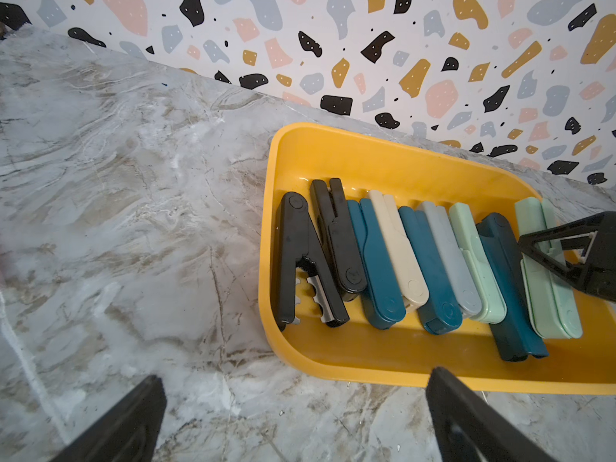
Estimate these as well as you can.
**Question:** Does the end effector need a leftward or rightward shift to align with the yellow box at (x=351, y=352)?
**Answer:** My answer: right.

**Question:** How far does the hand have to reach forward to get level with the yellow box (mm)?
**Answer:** Close to 108 mm.

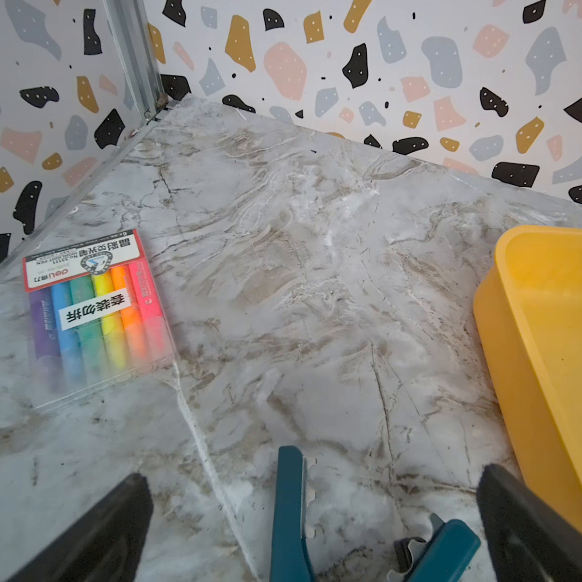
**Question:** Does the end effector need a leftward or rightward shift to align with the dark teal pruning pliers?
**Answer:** My answer: right.

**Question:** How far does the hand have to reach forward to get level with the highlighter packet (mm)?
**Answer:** Close to 150 mm.

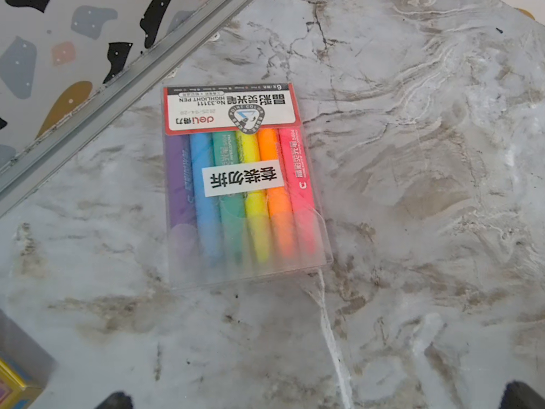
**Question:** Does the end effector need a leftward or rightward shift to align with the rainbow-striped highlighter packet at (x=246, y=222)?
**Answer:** My answer: left.

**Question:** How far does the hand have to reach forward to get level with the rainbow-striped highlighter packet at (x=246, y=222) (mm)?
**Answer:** Close to 130 mm.

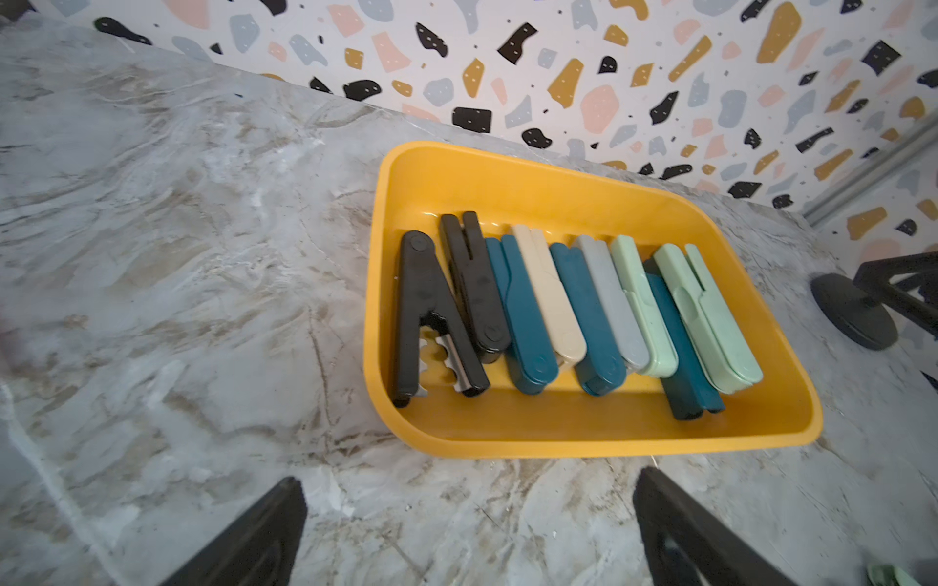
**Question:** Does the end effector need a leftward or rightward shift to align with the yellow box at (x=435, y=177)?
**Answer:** My answer: left.

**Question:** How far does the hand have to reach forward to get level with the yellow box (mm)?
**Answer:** Close to 252 mm.

